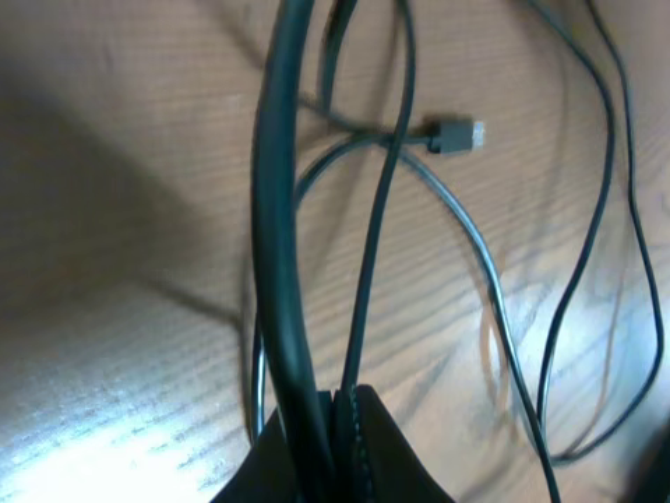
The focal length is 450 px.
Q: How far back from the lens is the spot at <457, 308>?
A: Its depth is about 0.22m.
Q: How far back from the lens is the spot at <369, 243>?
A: Its depth is about 0.18m.
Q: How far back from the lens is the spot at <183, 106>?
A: Its depth is about 0.14m.
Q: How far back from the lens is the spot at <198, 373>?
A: Its depth is about 0.14m.
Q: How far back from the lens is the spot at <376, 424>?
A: Its depth is about 0.07m.
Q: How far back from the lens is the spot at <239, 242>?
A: Its depth is about 0.15m.
